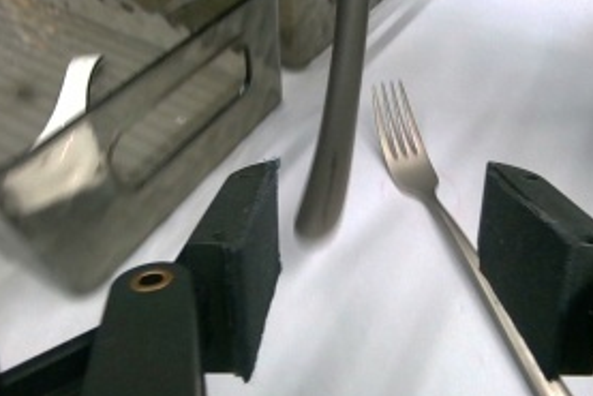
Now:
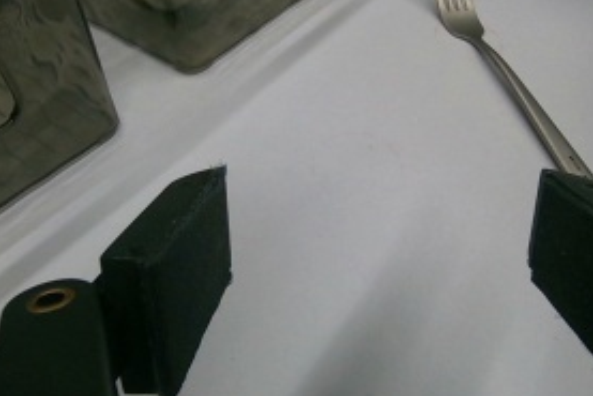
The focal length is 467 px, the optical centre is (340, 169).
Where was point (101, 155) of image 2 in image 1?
out of view
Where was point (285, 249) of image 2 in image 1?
out of view
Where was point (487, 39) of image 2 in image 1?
[441, 188]
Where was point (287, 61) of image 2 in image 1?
hidden
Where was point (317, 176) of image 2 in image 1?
out of view
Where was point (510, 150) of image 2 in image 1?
[474, 365]
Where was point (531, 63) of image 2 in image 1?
hidden
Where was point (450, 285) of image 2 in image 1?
out of view
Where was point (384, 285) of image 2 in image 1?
out of view
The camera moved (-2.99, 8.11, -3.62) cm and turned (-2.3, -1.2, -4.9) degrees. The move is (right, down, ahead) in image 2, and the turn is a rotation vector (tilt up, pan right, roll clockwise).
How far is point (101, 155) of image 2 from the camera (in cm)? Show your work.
In image 1: out of view, so can't triangulate
Depth by eye: about 19.1 cm
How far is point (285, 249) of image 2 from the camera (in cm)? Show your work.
In image 1: out of view, so can't triangulate
Depth by eye: about 17.2 cm
